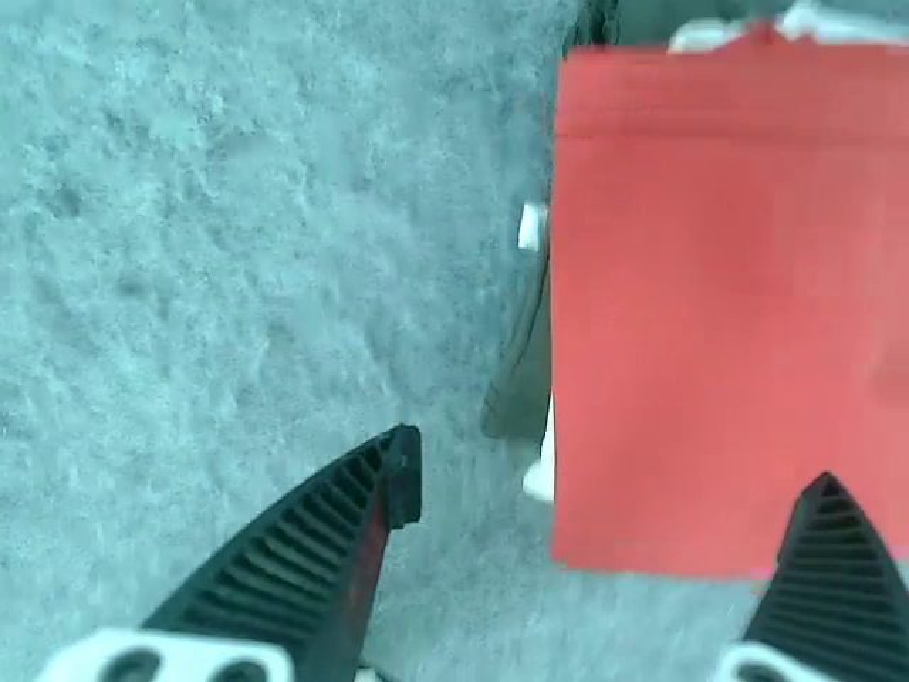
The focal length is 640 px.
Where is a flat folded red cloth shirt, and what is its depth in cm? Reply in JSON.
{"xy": [696, 284], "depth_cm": 17.5}
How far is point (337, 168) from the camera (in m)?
0.224
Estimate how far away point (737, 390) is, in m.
0.184
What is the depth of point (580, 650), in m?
0.276
